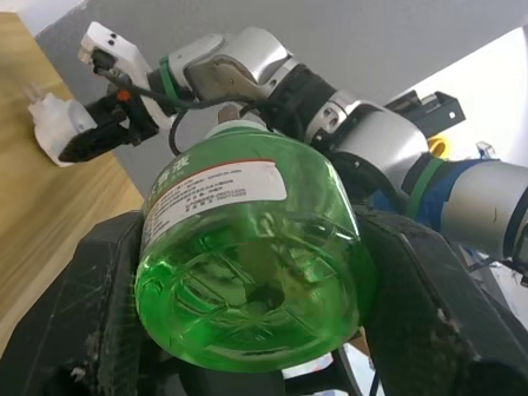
gripper aperture needed for the liquid bottle? Use millimeters. 39 millimetres
What's the depth to the liquid bottle? Use millimeters. 77 millimetres
